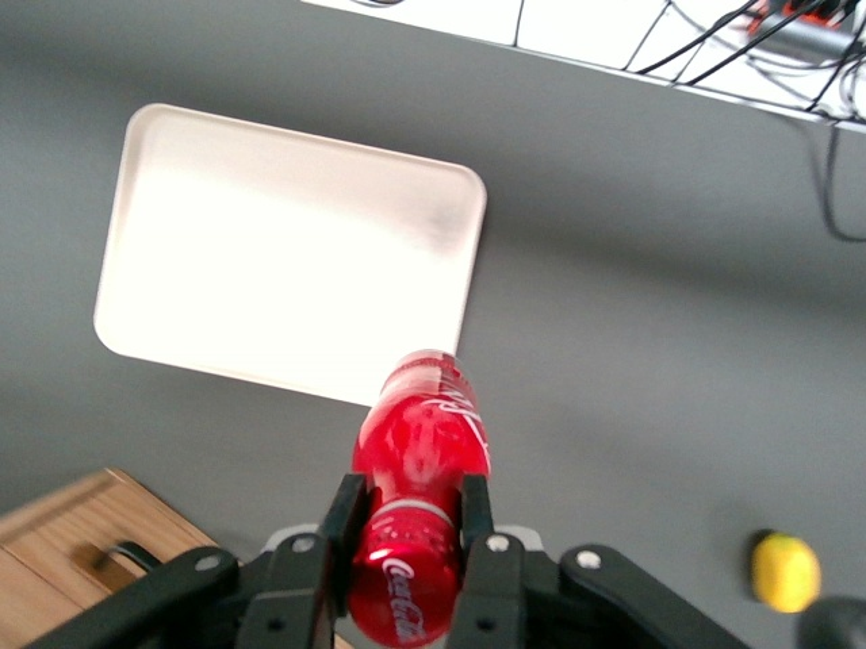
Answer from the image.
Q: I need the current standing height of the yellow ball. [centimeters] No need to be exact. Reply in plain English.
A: It's 5 cm tall.
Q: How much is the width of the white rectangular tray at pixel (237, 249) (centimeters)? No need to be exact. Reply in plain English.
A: About 26 cm.
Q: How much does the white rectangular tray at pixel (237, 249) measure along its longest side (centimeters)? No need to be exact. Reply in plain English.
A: Somewhere around 38 cm.
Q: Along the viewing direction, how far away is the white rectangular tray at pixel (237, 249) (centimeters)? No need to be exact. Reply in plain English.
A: About 55 cm.
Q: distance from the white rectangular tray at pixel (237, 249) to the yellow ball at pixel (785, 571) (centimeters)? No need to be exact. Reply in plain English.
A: Somewhere around 66 cm.
